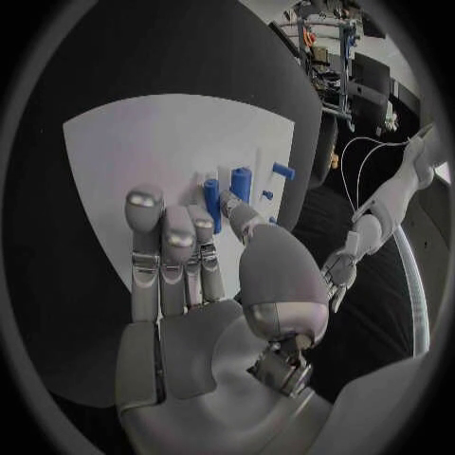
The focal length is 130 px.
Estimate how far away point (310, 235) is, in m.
1.300
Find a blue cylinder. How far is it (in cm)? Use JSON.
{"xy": [242, 181], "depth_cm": 14.3}
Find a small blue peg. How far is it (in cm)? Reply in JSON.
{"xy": [282, 171], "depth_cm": 21.1}
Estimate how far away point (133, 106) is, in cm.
6.6
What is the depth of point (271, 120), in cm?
17.9
